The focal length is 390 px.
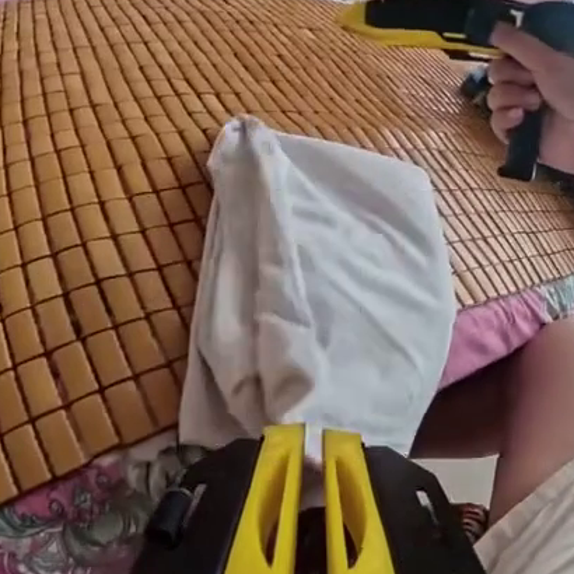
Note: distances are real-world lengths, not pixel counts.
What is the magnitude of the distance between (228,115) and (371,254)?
0.228m

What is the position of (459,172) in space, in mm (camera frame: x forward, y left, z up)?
(537, -236, 174)

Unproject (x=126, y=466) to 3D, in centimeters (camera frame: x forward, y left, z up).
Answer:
(21.6, 10.2, -10.4)

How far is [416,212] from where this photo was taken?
0.382m

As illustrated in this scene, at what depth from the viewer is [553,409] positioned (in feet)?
1.067

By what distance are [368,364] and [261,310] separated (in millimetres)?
93

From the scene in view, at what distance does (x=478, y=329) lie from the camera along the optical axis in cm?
39.0

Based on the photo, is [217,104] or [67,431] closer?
[67,431]

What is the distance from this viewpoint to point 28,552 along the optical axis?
18.0 centimetres

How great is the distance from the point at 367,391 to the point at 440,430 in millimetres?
311

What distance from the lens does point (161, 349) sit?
0.861 feet

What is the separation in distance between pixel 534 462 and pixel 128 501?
1.123ft

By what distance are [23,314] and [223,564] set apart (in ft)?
0.833

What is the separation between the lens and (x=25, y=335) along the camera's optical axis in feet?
0.785

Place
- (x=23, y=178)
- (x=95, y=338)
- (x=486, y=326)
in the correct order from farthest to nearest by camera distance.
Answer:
(x=486, y=326) > (x=23, y=178) > (x=95, y=338)

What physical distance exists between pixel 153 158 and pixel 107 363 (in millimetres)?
204

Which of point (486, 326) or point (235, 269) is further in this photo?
point (486, 326)

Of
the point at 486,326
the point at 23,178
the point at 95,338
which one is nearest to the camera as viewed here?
the point at 95,338

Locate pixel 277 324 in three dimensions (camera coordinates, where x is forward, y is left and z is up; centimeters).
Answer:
(29.0, 0.7, -2.7)

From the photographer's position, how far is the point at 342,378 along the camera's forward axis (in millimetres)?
288

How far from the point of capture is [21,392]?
219 mm

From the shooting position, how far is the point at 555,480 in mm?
240

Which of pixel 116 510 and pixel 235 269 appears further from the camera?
pixel 235 269
